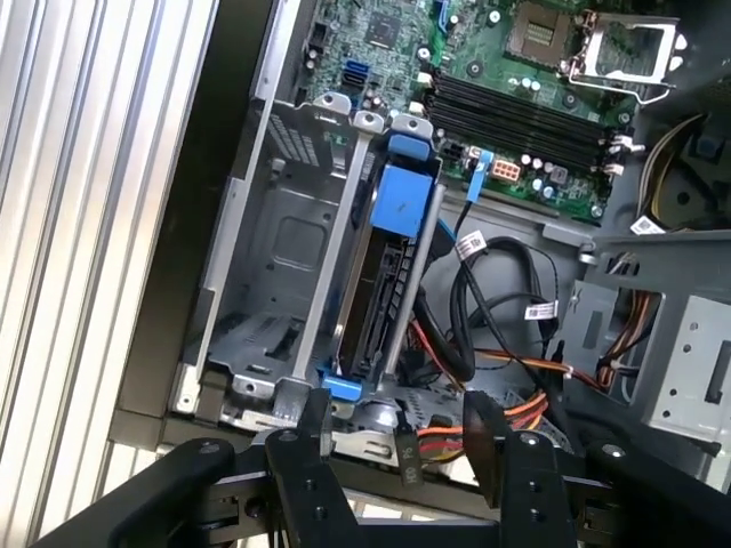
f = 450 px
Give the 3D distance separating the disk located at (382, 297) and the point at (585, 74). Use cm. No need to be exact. 25 cm
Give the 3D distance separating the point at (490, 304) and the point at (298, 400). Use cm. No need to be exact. 18 cm
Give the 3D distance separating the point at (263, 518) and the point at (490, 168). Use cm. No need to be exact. 28 cm
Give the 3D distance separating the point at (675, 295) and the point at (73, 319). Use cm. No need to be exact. 41 cm
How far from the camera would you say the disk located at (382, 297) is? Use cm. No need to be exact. 20 cm
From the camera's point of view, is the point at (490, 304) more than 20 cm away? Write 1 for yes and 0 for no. 1
